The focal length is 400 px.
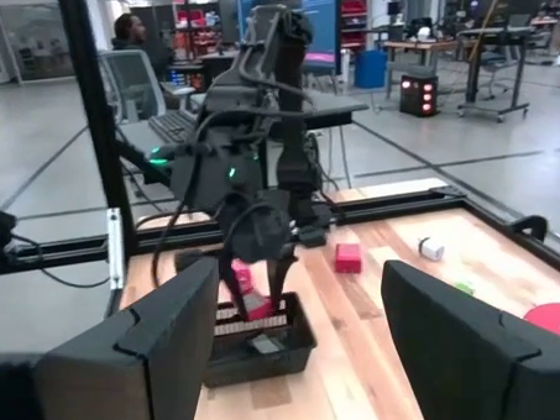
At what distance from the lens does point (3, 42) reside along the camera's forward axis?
543.2cm

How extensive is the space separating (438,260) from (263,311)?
37.2 cm

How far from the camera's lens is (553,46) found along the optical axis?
245.41 inches

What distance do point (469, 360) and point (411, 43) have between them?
238.03 inches

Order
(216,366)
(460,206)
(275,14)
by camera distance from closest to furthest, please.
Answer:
(216,366) → (275,14) → (460,206)

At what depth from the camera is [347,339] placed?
0.562 m

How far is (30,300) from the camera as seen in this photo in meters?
2.110

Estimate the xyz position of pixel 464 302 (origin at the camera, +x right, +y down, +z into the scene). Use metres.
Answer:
(0.036, 0.018, 0.080)

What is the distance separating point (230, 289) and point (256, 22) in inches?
13.88

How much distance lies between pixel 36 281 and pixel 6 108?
4.545 metres

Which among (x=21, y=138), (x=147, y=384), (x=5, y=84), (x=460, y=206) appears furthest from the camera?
(x=5, y=84)

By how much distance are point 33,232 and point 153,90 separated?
4.430ft

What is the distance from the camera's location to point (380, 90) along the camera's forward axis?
21.925ft

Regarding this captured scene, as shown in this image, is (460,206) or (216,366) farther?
(460,206)

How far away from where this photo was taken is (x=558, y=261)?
2.260 feet

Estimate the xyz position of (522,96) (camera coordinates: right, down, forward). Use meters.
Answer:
(3.471, -1.624, 5.851)

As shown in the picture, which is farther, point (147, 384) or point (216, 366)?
point (216, 366)

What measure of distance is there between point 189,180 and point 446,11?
6.356m

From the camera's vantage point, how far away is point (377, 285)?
0.669 meters

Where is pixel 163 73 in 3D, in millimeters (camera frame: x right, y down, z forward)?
(-1030, -1209, 3493)

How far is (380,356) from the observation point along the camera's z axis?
0.532m

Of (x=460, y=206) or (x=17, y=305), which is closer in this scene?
(x=460, y=206)

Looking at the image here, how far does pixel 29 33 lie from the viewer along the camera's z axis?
17.659ft
